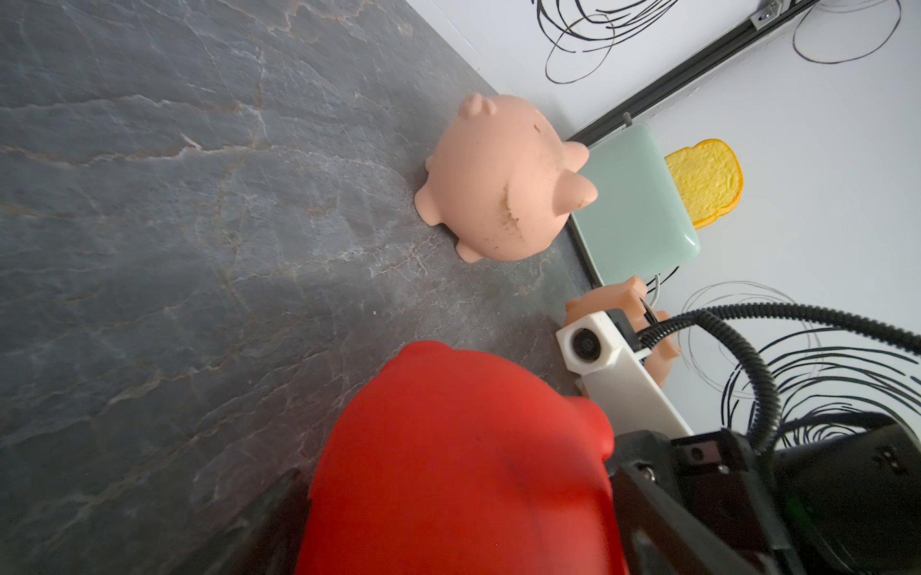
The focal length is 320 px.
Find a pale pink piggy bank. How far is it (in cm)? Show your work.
Pixel: (503, 188)
Opposite edges: (441, 138), (559, 230)
Apparent size = sqrt((559 - 441)^2 + (230 - 138)^2) = 150 px
True size ≈ 10.5 cm
Distance from the camera = focal length * true size / apparent size = 320 * 10.5 / 150 = 22.4 cm
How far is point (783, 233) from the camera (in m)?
0.565
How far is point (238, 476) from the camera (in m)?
0.113
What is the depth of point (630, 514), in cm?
8.3
